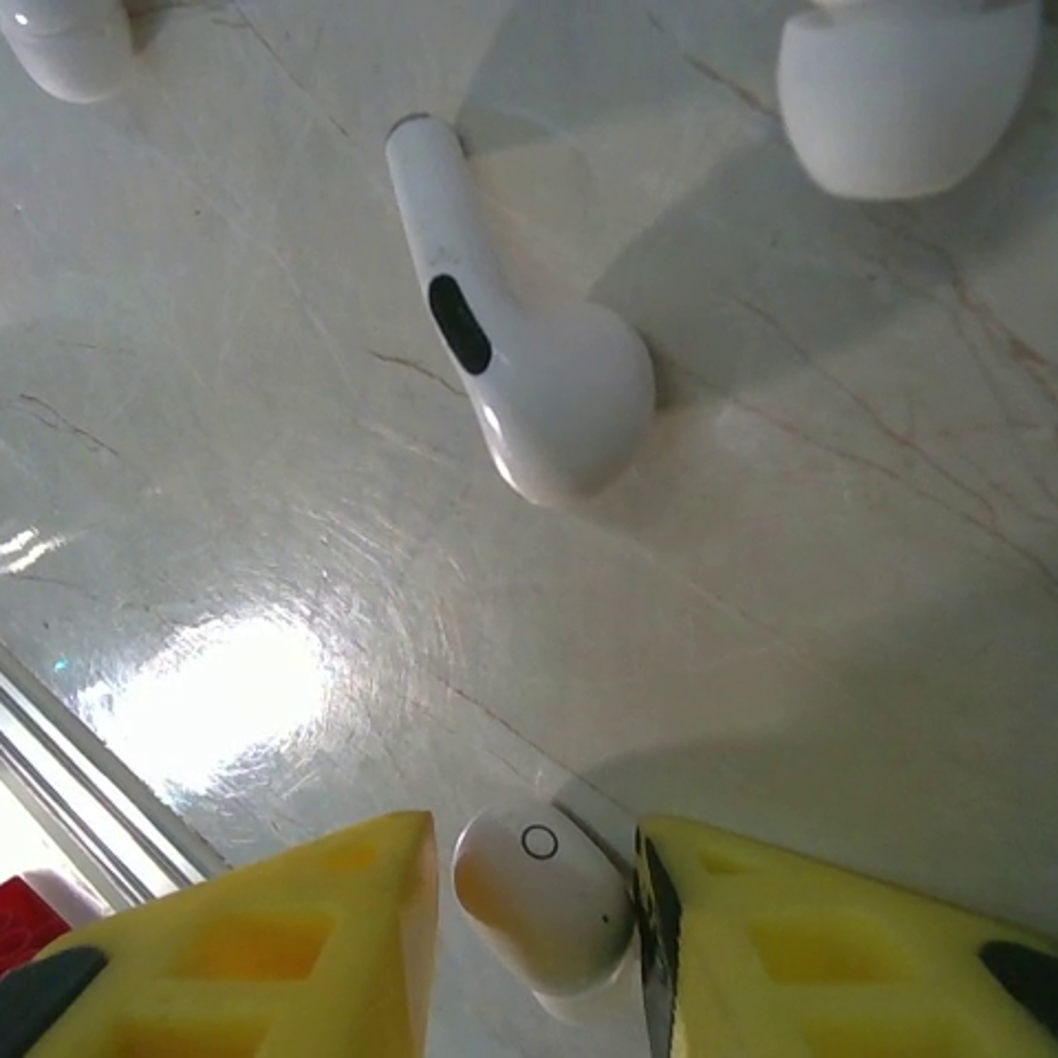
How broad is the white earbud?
0.6 in
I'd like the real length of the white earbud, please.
0.9 in
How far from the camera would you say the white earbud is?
3.5 in
